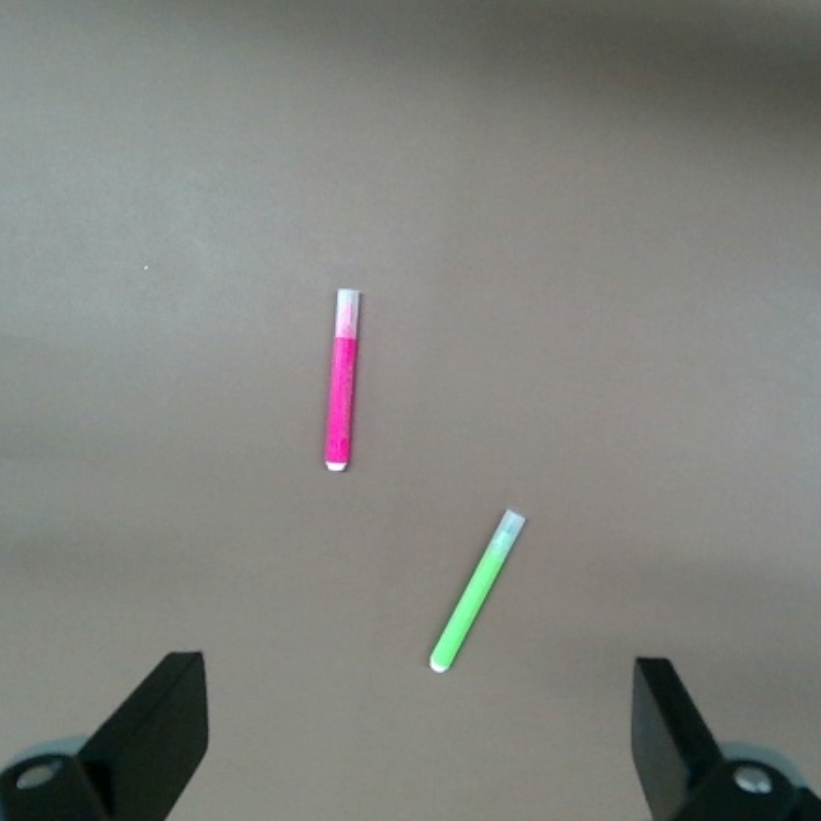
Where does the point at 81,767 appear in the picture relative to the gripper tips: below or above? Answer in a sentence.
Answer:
The point at 81,767 appears below the gripper tips in the picture.
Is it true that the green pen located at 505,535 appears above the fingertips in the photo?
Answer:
Yes.
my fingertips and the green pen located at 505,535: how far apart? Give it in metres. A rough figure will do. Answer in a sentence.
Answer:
The gap between the jaw tips and the green pen located at 505,535 is about 0.38 m.
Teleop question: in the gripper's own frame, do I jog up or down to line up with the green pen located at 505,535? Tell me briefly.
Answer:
It's down.
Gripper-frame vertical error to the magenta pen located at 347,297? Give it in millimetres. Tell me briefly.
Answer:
It's 100 mm up.
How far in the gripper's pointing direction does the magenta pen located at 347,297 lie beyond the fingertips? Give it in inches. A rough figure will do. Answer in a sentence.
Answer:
The remaining forward travel before the fingers are even with the magenta pen located at 347,297 is 15 in.
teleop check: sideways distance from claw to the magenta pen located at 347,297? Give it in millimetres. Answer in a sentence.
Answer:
The off-center distance of the magenta pen located at 347,297 from the gripper centerline is 79 mm to the left.
